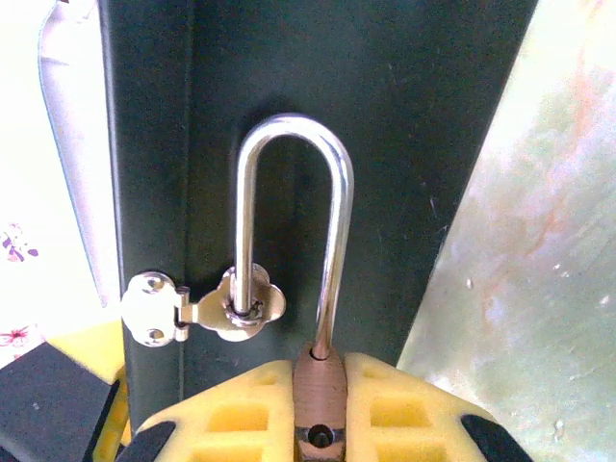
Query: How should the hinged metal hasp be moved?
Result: Swing it gently on its hinge
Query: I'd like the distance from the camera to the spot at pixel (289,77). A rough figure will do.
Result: 73mm.
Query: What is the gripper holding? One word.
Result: Padlock
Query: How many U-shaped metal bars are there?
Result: Just one
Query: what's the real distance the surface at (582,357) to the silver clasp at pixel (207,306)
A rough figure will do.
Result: 77mm.
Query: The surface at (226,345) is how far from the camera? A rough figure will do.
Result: 102mm.
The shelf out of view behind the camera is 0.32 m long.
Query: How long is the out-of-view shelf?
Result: The shelf is 0.32 m long.
